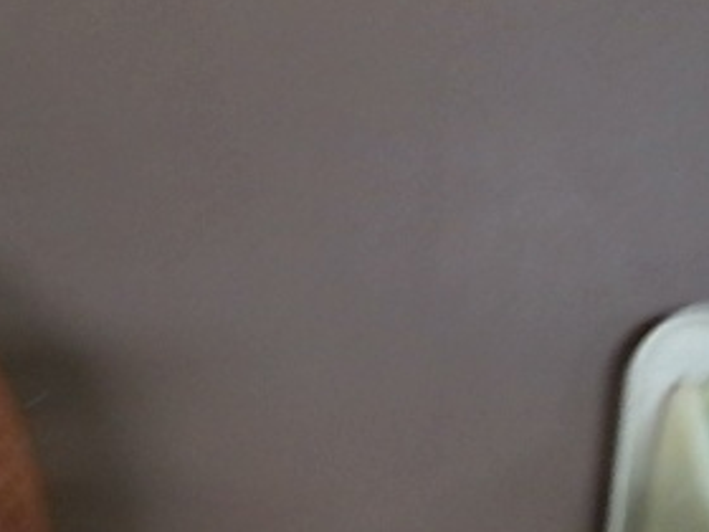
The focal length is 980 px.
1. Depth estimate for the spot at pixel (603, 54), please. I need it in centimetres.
Approx. 43.8 centimetres
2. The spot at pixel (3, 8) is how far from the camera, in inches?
Approx. 16.1 inches
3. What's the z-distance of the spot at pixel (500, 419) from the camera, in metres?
Approx. 0.435 metres
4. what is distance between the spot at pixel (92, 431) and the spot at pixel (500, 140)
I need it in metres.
Approx. 0.216 metres
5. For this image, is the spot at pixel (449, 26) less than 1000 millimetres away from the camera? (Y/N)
Y
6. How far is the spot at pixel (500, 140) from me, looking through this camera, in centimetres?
Approx. 43.3 centimetres
